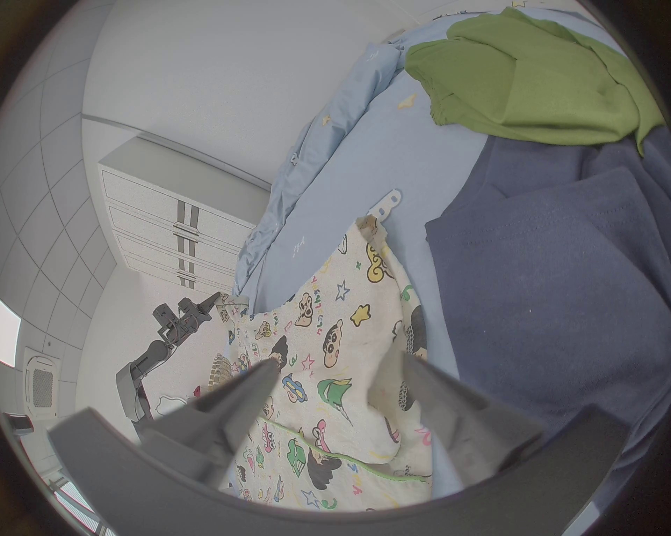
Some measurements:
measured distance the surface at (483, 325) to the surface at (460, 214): 7 cm
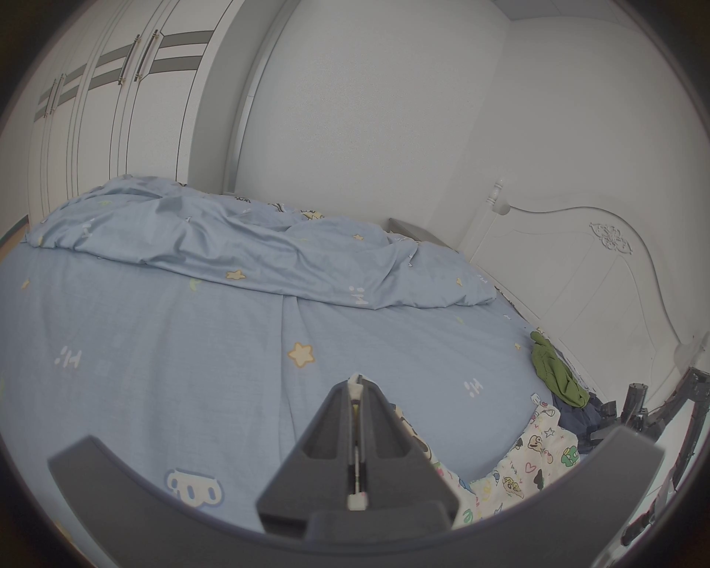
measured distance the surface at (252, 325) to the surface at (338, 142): 127 cm
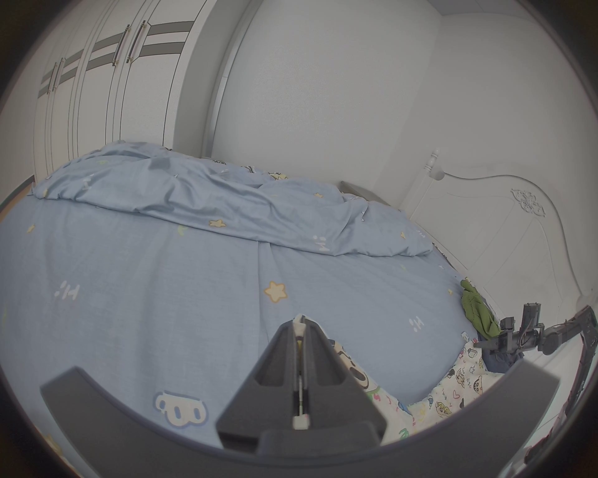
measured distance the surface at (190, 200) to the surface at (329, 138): 126 cm
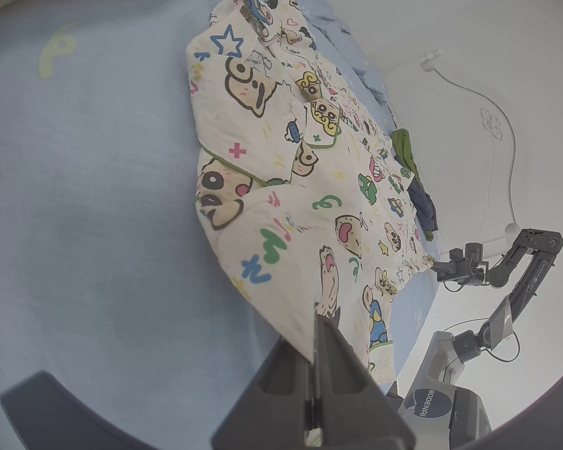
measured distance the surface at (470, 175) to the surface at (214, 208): 120 cm
